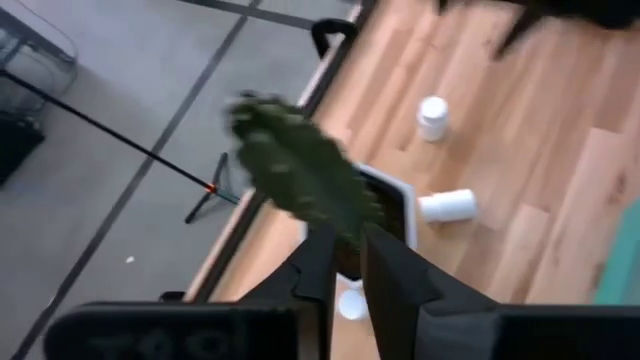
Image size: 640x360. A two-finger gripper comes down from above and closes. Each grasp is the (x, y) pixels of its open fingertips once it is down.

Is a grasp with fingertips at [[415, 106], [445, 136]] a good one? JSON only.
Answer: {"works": true}

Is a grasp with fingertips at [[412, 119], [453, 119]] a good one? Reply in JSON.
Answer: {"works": true}

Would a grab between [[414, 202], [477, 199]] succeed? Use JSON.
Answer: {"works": true}

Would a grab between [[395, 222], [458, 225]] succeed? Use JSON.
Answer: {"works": false, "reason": "slips"}

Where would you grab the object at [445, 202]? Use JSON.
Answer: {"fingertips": [[442, 190], [450, 229]]}

